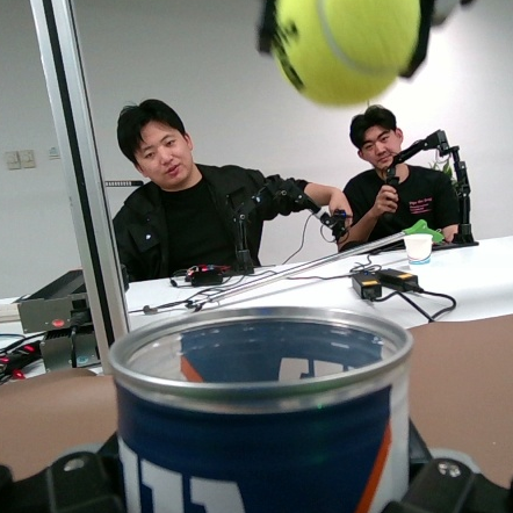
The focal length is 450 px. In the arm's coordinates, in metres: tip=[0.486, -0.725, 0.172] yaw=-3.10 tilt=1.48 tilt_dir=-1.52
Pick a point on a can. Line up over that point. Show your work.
Can: pixel (265, 416)
Going straight down, the gripper lands at: (274, 431)
Error right in the image ≈ 0.006 m
Error up in the image ≈ -0.067 m (measured in the arm's xy plane; from this camera angle, the point appears above the landing spot)
Image right, in the arm's axes = (cos(yaw), sin(yaw)) = (cos(-3.10), sin(-3.10)) = (-0.999, -0.042)
Image up, in the arm's axes = (-sin(yaw), cos(yaw)) = (0.042, -0.999)
Move = error right × image right + error up × image up = 0.006 × (-0.999, -0.042) + (-0.067) × (0.042, -0.999) = (-0.009, 0.067) m
New position = tip + move = (0.486, -0.725) + (-0.009, 0.067) = (0.477, -0.658) m
Length of the move = √((-0.009)² + 0.067²) = 0.068 m
Lined up before moving (within 0.02 m)? 0.068 ≥ 0.02, so no
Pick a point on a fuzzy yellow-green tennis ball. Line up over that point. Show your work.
Fuzzy yellow-green tennis ball: pixel (347, 36)
Going straight down, the gripper lands at: (274, 431)
Error right in the image ≈ 0.048 m
Error up in the image ≈ 0.102 m
Image right, in the arm's axes = (cos(yaw), sin(yaw)) = (cos(-3.10), sin(-3.10)) = (-0.999, -0.042)
Image up, in the arm's axes = (-sin(yaw), cos(yaw)) = (0.042, -0.999)
Move = error right × image right + error up × image up = 0.048 × (-0.999, -0.042) + 0.102 × (0.042, -0.999) = (-0.044, -0.104) m
New position = tip + move = (0.486, -0.725) + (-0.044, -0.104) = (0.442, -0.829) m
Length of the move = √((-0.044)² + (-0.104)²) = 0.113 m
Lined up before moving (within 0.02 m)? 0.113 ≥ 0.02, so no
